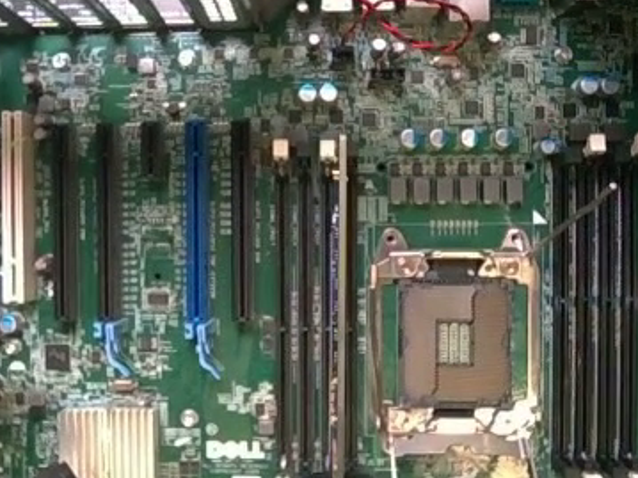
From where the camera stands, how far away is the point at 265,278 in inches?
12.62

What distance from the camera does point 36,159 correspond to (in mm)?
316

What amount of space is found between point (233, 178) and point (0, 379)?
14.4 centimetres

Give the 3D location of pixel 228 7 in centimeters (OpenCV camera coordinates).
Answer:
(-3.8, -9.6, 28.9)

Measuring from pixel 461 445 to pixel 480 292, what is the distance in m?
0.068

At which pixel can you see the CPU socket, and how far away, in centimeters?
(454, 342), 32.1 centimeters

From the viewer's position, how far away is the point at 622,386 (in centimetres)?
31.9

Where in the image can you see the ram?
(340, 297)

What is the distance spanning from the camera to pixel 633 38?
320 millimetres

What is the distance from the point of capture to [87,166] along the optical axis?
12.52 inches

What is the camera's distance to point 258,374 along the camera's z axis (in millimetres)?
322

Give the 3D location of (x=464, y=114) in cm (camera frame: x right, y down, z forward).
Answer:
(6.6, -5.6, 32.0)

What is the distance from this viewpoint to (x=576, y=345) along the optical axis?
0.321 meters

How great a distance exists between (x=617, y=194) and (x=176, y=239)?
0.200 meters

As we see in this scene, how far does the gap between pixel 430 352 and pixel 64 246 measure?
0.567 feet

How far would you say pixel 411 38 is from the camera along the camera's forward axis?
0.319m
